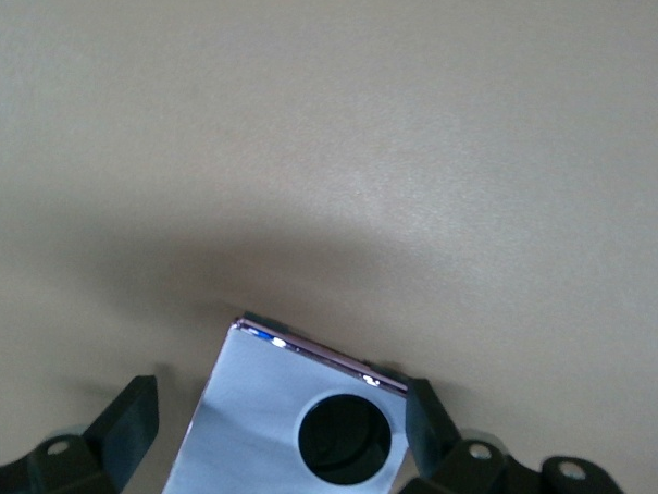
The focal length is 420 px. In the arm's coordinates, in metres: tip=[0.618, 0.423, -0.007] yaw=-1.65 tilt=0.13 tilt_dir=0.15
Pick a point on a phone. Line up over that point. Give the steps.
Phone: pixel (296, 417)
Where the gripper would land: (285, 387)
Gap right in the image ≈ 0.005 m
Gap up in the image ≈ -0.004 m
Image right, in the arm's axes = (cos(yaw), sin(yaw)) = (cos(-1.65), sin(-1.65)) = (-0.079, -0.997)
Image up, in the arm's axes = (-sin(yaw), cos(yaw)) = (0.997, -0.079)
Move = gap right * image right + gap up * image up = 0.005 * (-0.079, -0.997) + (-0.004) * (0.997, -0.079) = (-0.004, -0.005) m
Goal = tip + move = (0.618, 0.423) + (-0.004, -0.005) = (0.614, 0.418) m
Distance to move = sqrt((-0.004)^2 + (-0.005)^2) = 0.006 m
Lined up to begin with (within 0.02 m)? 0.006 < 0.02, so yes
